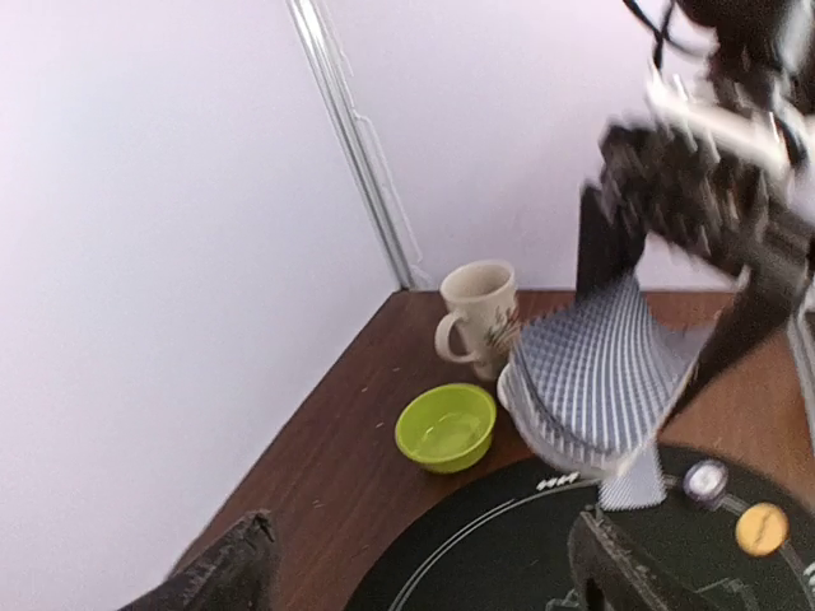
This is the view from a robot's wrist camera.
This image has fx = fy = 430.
**Question:** How far do I need to slide sideways to line up with the green bowl located at (446, 427) in mm?
**Answer:** 25 to the right

**Question:** Is the mug located at (476, 312) positioned to the left or right of the gripper in this frame?
**Answer:** right

**Question:** What is the remaining forward travel for the fingers to reach the mug located at (476, 312) in mm?
**Answer:** 392

**Question:** The green bowl located at (446, 427) is how far from the camera in mm?
**Answer:** 506

